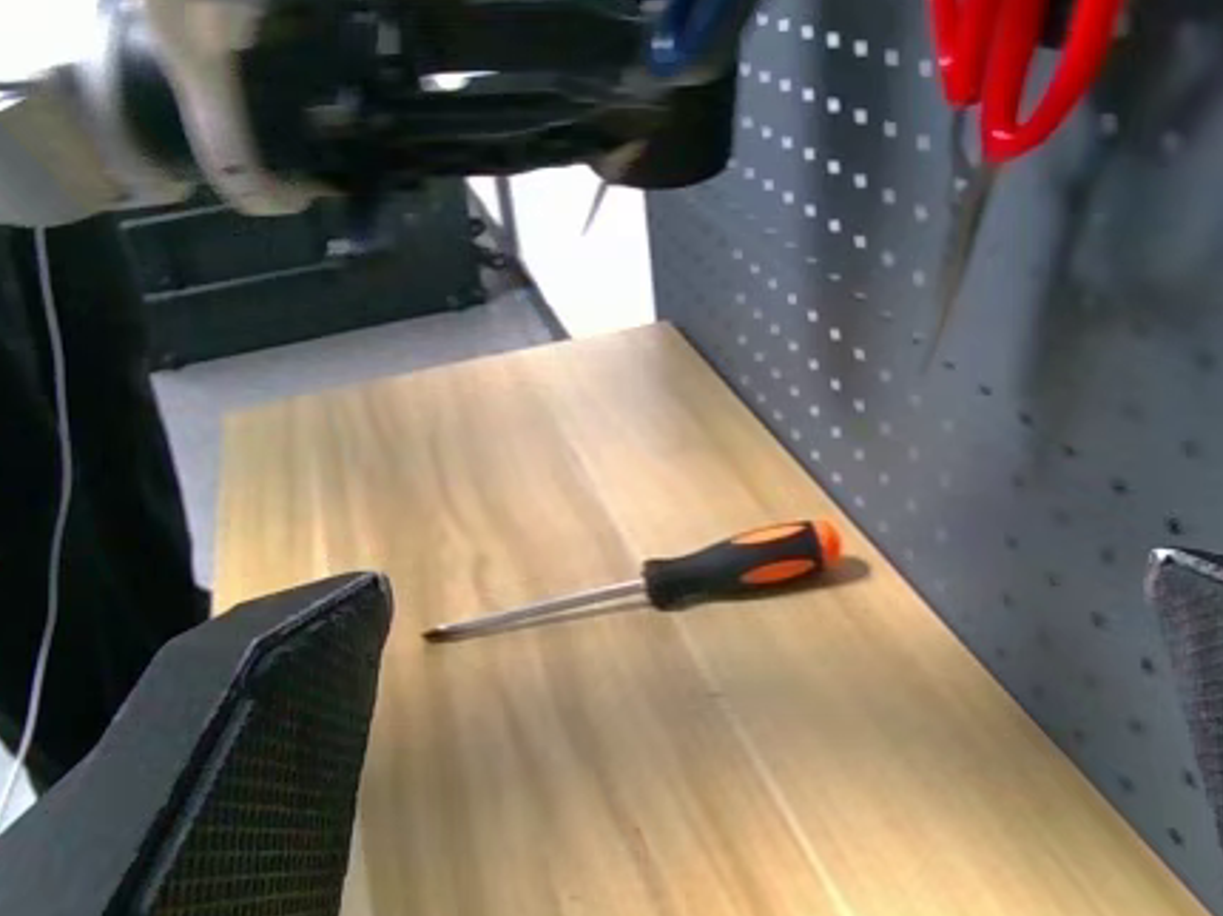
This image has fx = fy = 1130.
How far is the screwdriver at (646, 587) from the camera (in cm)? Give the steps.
Physical size ≈ 17.5 cm
Opposite edges: (440, 639), (840, 539)
Apparent size = sqrt((840 - 440)^2 + (639 - 539)^2) = 412 px
Distance from the camera = focal length * physical size / apparent size = 1130 * 17.5 / 412 = 48.0 cm
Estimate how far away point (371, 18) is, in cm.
27.4
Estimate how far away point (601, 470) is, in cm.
58.9
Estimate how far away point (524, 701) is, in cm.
43.5
